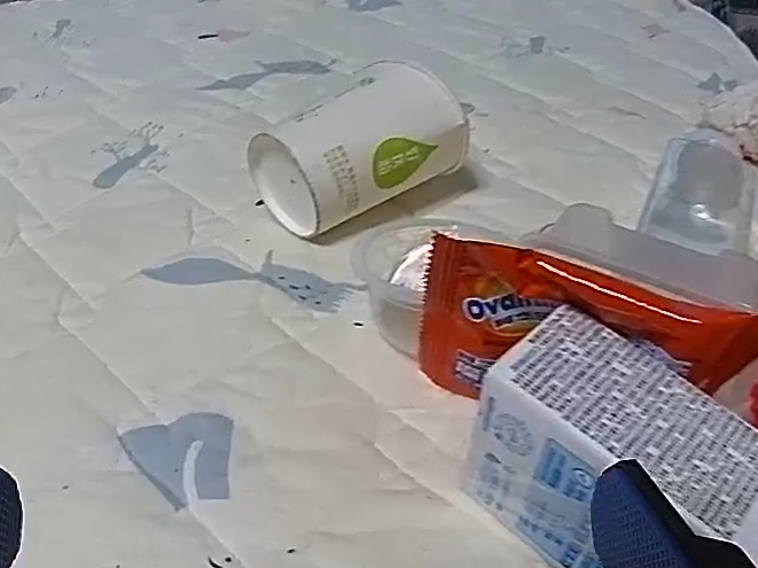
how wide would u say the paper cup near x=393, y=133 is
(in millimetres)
51 millimetres
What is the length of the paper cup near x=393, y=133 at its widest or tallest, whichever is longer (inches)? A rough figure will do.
4 inches
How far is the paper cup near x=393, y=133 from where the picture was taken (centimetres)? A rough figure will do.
31 centimetres
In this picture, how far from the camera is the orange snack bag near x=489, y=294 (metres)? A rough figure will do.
0.22 metres
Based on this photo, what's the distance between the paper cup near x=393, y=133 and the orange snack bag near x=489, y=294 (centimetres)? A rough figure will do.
12 centimetres
